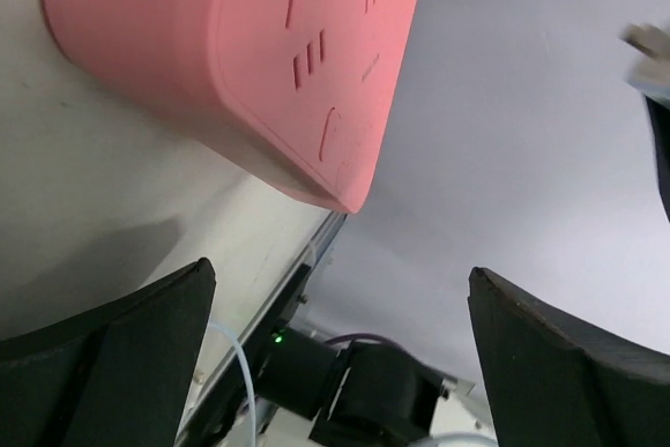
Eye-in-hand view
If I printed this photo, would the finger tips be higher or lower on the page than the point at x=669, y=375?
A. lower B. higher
B.
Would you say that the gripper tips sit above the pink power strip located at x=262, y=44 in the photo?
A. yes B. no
B.
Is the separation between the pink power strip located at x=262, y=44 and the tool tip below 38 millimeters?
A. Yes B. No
B.
